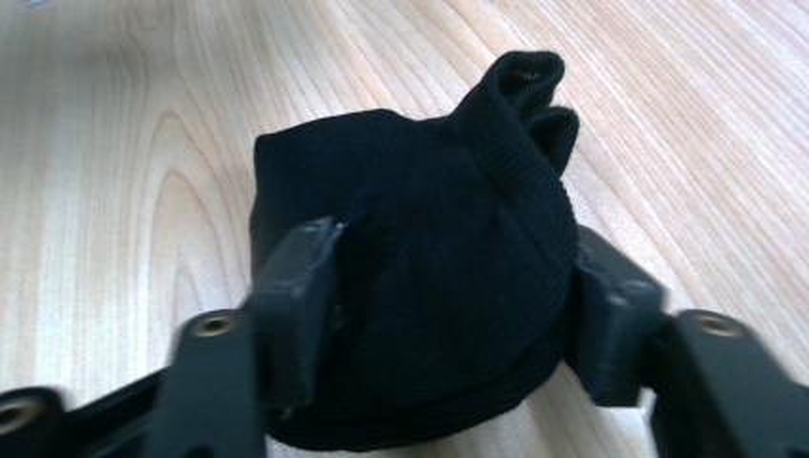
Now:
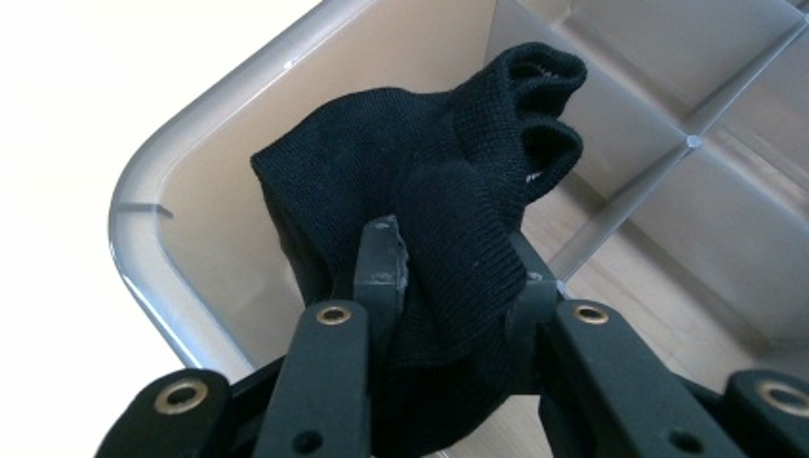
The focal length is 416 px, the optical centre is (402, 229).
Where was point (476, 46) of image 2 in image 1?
out of view
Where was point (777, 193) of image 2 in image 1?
out of view
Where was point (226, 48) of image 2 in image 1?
out of view
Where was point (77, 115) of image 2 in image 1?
out of view
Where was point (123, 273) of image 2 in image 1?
out of view
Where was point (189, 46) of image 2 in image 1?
out of view
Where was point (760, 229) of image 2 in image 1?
out of view
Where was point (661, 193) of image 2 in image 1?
out of view
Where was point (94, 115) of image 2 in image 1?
out of view
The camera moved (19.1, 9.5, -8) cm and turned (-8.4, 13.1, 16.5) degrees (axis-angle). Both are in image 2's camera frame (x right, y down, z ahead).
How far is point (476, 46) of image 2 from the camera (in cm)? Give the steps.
In image 1: out of view, so can't triangulate
Depth ~ 15.5 cm
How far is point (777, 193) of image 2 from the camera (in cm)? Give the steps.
In image 1: out of view, so can't triangulate
Depth ~ 16.6 cm
